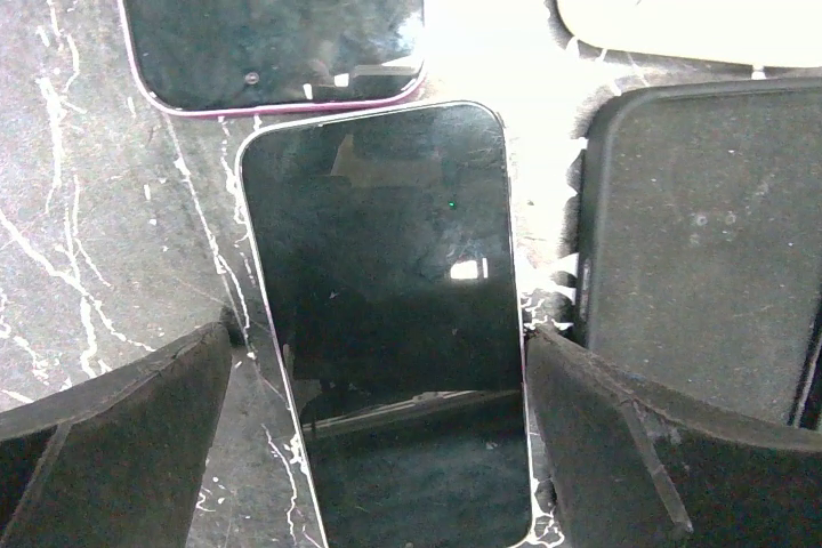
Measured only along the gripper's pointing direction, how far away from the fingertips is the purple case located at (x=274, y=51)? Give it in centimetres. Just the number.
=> 3.4
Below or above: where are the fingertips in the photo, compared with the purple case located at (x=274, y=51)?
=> below
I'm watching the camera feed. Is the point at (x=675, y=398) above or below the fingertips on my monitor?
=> below
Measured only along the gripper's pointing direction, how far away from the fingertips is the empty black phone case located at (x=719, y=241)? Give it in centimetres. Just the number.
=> 1.6
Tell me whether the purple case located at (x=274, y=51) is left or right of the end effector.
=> left
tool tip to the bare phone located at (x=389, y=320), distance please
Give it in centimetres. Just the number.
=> 1.0
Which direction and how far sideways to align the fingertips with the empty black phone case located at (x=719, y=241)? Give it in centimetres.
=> right 9.9
